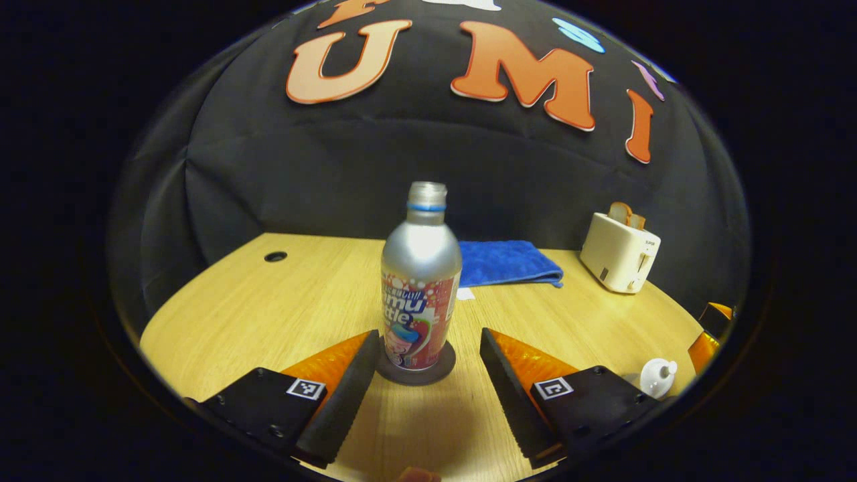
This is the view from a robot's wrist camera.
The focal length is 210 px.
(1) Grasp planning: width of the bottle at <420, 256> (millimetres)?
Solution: ~51 mm
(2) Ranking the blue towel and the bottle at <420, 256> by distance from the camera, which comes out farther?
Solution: the blue towel
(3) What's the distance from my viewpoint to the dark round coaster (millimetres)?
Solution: ~158 mm
